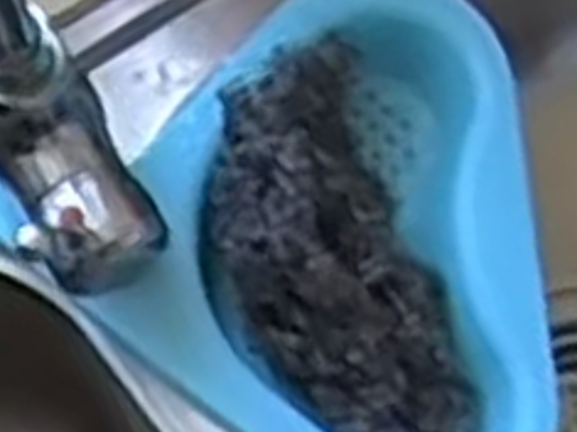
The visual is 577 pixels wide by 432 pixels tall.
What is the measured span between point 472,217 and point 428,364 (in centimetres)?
6.1

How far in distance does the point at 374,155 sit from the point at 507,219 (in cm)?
8.5

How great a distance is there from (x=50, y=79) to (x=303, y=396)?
0.17 metres

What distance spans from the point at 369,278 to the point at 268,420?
0.229 feet

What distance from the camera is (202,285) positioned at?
0.71 metres

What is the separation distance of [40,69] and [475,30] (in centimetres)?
19.6

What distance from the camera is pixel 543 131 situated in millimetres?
910

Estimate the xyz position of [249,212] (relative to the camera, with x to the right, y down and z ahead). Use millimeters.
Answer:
(-15, -1, 719)

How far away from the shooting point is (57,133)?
0.69 m

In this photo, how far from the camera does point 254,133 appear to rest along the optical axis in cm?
71.5

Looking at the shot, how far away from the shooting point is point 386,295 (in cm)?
73.1

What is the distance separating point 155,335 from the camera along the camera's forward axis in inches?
27.67

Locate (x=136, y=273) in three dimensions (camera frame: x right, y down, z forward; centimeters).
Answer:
(-5.5, 2.1, 69.4)

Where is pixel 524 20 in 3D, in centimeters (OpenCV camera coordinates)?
(11.2, -9.3, 89.1)

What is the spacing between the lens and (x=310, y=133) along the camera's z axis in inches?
28.71

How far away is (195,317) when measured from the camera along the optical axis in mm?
709

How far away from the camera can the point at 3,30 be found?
61.3cm
